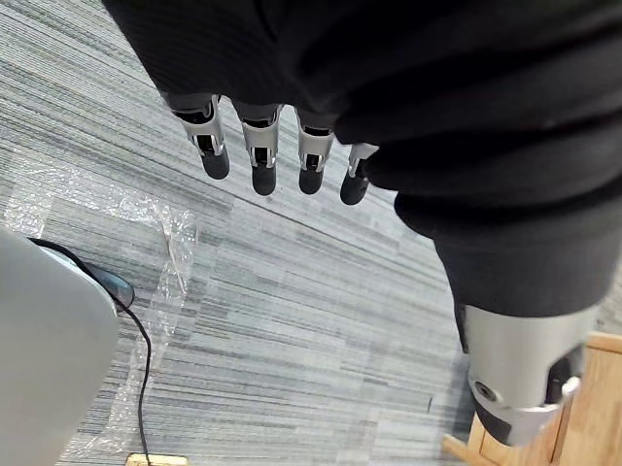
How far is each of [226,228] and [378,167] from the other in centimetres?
60.9

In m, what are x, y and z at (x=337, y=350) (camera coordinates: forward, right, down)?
(0.768, 0.047, 0.287)

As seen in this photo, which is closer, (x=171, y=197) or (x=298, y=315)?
(x=171, y=197)

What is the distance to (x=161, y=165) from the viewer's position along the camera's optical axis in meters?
0.58

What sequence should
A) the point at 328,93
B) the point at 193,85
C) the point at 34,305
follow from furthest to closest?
the point at 34,305 > the point at 193,85 > the point at 328,93

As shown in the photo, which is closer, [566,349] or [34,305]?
[566,349]

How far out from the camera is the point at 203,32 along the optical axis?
63 millimetres

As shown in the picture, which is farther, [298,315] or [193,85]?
[298,315]

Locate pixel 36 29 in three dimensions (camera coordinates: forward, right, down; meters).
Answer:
(0.497, -0.492, -0.368)

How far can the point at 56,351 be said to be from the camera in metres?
0.17

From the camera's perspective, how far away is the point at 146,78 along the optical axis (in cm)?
57.6

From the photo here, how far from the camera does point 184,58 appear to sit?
2.82 inches

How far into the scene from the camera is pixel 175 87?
85 millimetres

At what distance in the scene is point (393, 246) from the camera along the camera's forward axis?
86.4cm

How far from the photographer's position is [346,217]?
2.591ft

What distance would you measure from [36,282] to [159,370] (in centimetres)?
48.8

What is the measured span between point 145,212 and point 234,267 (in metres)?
0.20

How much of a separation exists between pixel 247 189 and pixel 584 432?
0.94 metres

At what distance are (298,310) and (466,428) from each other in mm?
785

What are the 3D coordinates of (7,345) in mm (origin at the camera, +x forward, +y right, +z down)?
(149, -161, 54)

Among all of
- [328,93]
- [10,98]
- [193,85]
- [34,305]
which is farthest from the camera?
[10,98]

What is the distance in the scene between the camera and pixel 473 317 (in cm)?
8.9

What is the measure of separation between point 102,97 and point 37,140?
131 millimetres
